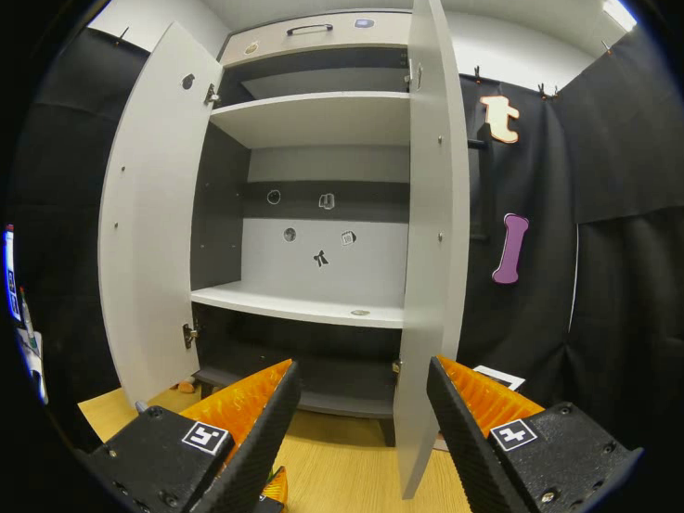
How far is point 237,363 to point 517,415?
Options: 72 centimeters | 44 centimeters | 17 centimeters | 27 centimeters
-> 72 centimeters
How far is point 473,109 to point 199,357?
Options: 266 centimeters | 70 centimeters | 137 centimeters
-> 137 centimeters
How far is point 193,126 to point 314,417?
Options: 84 centimeters | 137 centimeters | 51 centimeters | 32 centimeters
-> 84 centimeters
what depth is point 517,415 at
Options: 7 centimeters | 14 centimeters | 2 centimeters | 4 centimeters
-> 7 centimeters
